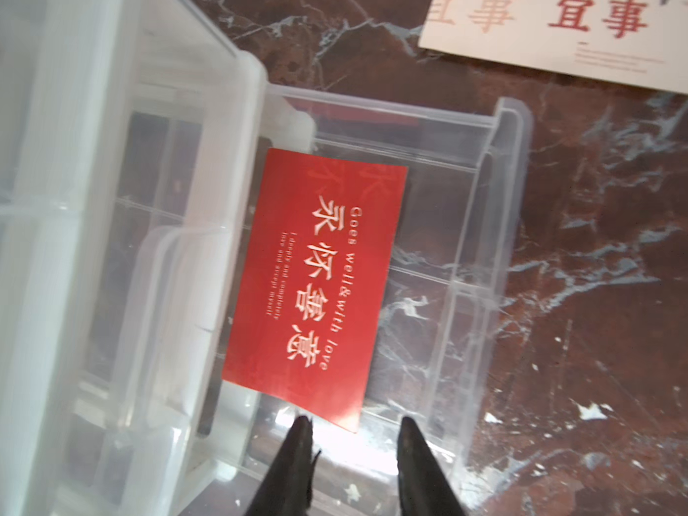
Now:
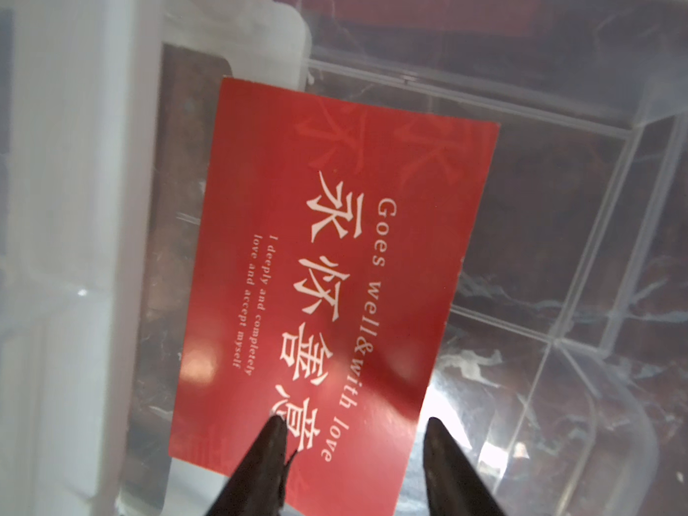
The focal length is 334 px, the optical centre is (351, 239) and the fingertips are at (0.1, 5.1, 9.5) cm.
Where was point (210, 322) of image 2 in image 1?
[254, 288]
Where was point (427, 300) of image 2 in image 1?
[377, 260]
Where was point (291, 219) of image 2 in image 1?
[303, 222]
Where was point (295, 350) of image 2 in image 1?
[305, 300]
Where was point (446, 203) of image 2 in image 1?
[383, 206]
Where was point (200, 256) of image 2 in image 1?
[250, 248]
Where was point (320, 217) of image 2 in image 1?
[320, 220]
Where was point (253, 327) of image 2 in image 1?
[280, 288]
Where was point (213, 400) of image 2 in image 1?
[252, 339]
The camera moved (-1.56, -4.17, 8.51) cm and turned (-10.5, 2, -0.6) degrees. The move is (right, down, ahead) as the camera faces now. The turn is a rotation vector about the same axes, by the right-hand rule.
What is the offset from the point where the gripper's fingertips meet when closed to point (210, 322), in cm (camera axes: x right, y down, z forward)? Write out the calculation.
In image 1: (254, 288)
Lens distortion: small
Corrected for the turn = (254, 288) rotated by (10.5, -2, 0.6) degrees = (242, 226)
Parallax in y = 226 - 322 = -96 px
Pixels from centre = 226 - 239 = -13 px
Depth = (focal length * move down - pixels from centre * move ahead) / parallax = (334 * (-4.17) - (-13) * 8.51) / (-96) = (-1392.78 - (-110.63)) / (-96) = -1282.15 / (-96) = 13.4 cm
Right of the camera: about -5.6 cm
Down from the camera: about 3.1 cm
From the fingertips = (right, down, depth) - fingertips = (-5.6, 3.1, 13.4) - (0.1, 5.1, 9.5) = (-5.7, -2.0, 3.9) cm
If I closed now, would that point be between the fingertips? no
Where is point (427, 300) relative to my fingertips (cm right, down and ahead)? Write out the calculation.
In image 1: (377, 260)
Lens distortion: small
Corrected for the turn = (377, 260) rotated by (10.5, -2, 0.6) degrees = (365, 199)
Parallax in y = 199 - 300 = -101 px
Pixels from centre = 199 - 239 = -40 px
Depth = (focal length * move down - pixels from centre * move ahead) / parallax = (334 * (-4.17) - (-40) * 8.51) / (-101) = (-1392.78 - (-340.4)) / (-101) = -1052.38 / (-101) = 10.4 cm
Right of the camera: about 2.4 cm
Down from the camera: about 1.7 cm
From the fingertips = (right, down, depth) - fingertips = (2.4, 1.7, 10.4) - (0.1, 5.1, 9.5) = (2.3, -3.4, 0.9) cm
If I closed now, would that point be between the fingertips? no
